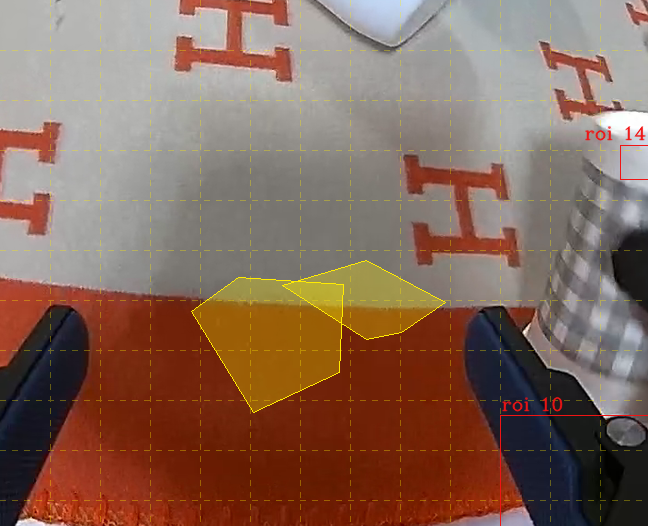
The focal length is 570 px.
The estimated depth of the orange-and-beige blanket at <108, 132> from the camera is 19 cm.
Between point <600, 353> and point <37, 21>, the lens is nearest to point <600, 353>.
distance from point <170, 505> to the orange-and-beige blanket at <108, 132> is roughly 13 cm
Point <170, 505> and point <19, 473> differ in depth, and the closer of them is point <19, 473>.
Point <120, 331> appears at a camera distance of 17 cm.
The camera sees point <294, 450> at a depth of 18 cm.
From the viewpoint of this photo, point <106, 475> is 16 cm away.
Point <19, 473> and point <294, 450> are 11 cm apart.
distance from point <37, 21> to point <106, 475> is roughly 17 cm
